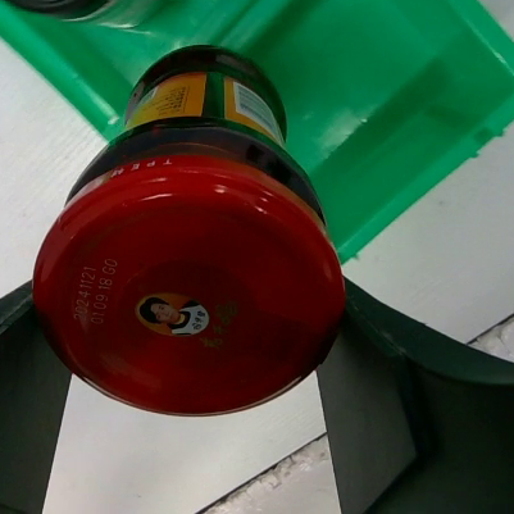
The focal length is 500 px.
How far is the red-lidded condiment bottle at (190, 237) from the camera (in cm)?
10.7
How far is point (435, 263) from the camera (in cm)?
32.8
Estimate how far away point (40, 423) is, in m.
0.11
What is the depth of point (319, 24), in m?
0.29
